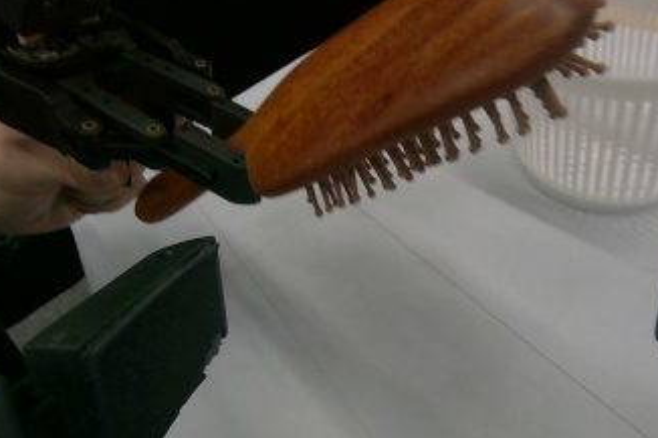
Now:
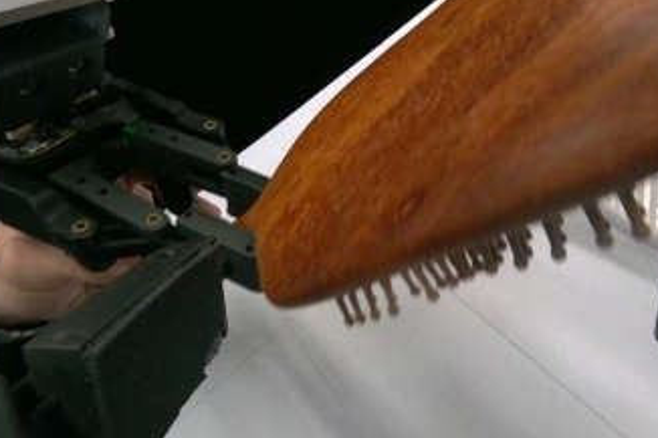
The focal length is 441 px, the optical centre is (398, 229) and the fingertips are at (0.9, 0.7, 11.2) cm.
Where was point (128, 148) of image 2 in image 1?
[124, 72]
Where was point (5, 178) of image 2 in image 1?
[19, 76]
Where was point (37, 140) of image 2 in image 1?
[47, 49]
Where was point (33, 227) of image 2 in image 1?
[32, 126]
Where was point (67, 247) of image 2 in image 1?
[69, 145]
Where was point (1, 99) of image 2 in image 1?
[28, 6]
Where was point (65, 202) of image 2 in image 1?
[74, 104]
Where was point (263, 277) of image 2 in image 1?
[253, 172]
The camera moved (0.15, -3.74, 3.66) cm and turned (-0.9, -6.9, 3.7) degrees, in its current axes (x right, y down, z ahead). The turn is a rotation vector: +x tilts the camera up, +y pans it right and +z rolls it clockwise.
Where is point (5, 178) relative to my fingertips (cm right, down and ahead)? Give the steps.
Match in image 1: (19, 76)
Lens distortion: small
With the camera's turn undone = (19, 76) rotated by (0.9, 6.9, -3.7) degrees = (93, 103)
Shift in x = 93 - 5 = 88 px
Pixels from centre = 93 - 398 = -305 px
Depth = (focal length * move right - pixels from centre * move ahead) / shift = (441 * 0.15 - (-305) * 3.66) / 88 = (66.15 - (-1116.3)) / 88 = 1182.45 / 88 = 13.4 cm
Right of the camera ≈ -12.1 cm
Down from the camera ≈ -1.6 cm
From the fingertips = (right, down, depth) - fingertips = (-12.1, -1.6, 13.4) - (0.9, 0.7, 11.2) = (-13.0, -2.3, 2.2) cm
Between the fingers? no
